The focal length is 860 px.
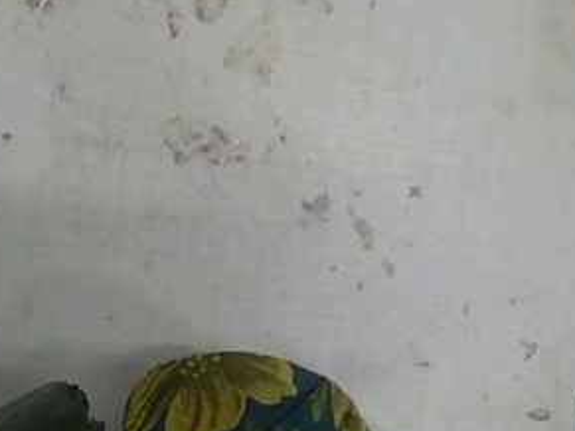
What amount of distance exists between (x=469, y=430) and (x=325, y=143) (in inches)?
4.02

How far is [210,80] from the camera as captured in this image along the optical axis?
0.679 feet

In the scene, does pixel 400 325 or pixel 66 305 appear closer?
pixel 66 305

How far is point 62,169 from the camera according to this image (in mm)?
190

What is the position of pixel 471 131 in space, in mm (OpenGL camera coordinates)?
(54, 24, -251)

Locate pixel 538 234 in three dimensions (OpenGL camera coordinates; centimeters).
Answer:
(8.1, -0.6, -26.9)

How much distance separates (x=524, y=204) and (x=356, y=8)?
0.083 m

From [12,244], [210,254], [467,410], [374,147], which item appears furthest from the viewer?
[467,410]

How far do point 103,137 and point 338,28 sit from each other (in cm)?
6.9

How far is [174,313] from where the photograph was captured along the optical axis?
205 millimetres

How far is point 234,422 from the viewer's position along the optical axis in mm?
173

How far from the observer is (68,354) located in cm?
19.2

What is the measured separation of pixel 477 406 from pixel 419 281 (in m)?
0.048

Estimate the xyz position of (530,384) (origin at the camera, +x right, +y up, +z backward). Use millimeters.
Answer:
(80, -55, -271)

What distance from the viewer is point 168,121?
7.95 inches

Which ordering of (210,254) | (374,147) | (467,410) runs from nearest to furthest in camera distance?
1. (210,254)
2. (374,147)
3. (467,410)

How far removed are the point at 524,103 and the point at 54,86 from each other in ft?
0.467

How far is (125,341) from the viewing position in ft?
0.651

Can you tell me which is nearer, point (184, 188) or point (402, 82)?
point (184, 188)

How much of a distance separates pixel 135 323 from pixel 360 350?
0.066m

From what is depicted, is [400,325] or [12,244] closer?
[12,244]

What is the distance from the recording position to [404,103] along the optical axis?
0.238 meters

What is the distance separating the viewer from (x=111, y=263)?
197 millimetres
